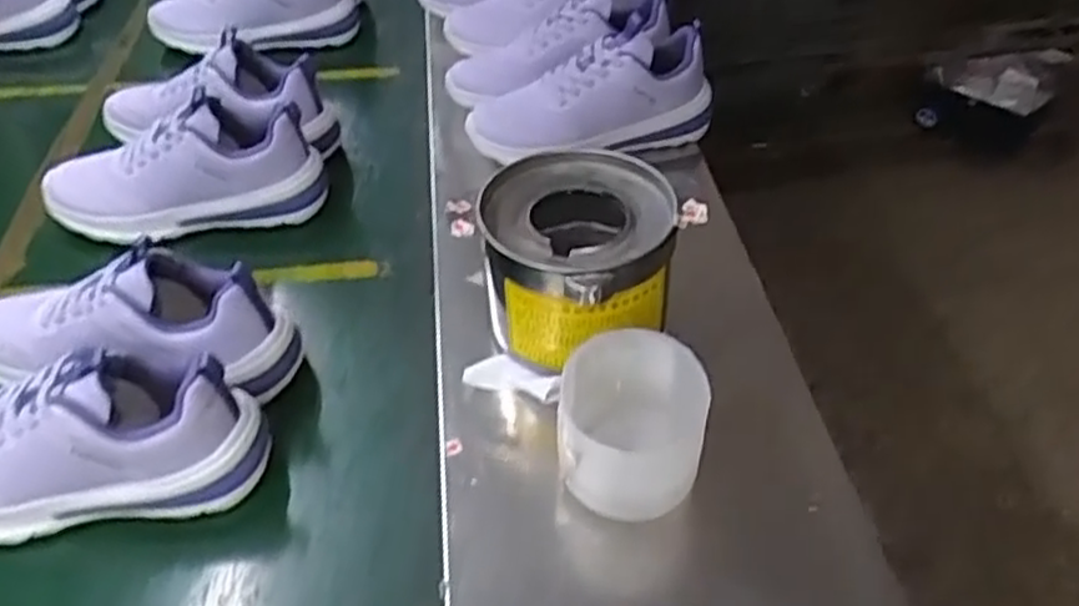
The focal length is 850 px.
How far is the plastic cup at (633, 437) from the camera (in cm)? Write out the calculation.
Opposite edges: (633, 328), (633, 522)
Real size across the line of sight ≈ 12.4 cm
Size in pixels = 522 − 328 = 194 px
Depth = focal length × real size / size in pixels = 850 × 12.4 / 194 = 54.3 cm
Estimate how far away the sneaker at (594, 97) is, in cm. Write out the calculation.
Opposite edges: (464, 127), (711, 84)
Real size across the line of sight ≈ 24.4 cm
Size in pixels = √((711 − 464)² + (127 − 84)²) = 251 px
Depth = focal length × real size / size in pixels = 850 × 24.4 / 251 = 82.6 cm
